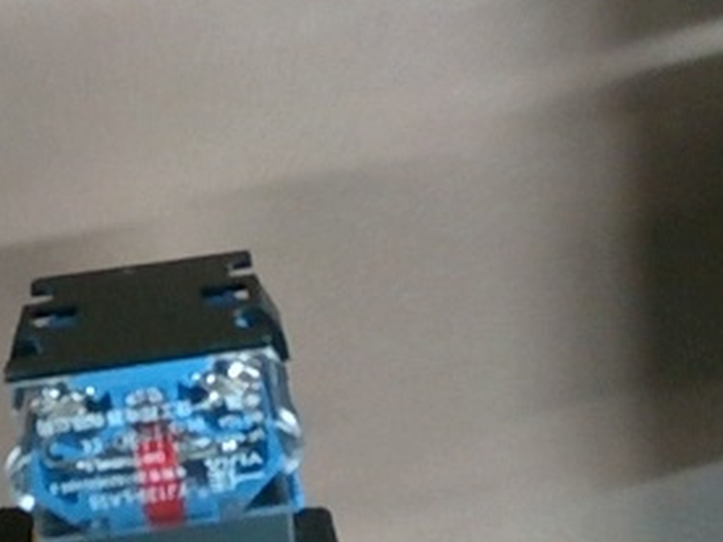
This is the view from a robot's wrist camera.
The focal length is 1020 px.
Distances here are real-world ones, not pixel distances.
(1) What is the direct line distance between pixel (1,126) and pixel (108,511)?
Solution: Roughly 8.3 cm.
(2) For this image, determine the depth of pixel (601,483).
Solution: Roughly 24.4 cm.
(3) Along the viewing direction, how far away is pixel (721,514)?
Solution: Roughly 25.7 cm.
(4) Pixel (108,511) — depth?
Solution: Roughly 12.7 cm.
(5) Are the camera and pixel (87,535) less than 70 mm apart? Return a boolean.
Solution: False
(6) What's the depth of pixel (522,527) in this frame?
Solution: Roughly 24.3 cm.
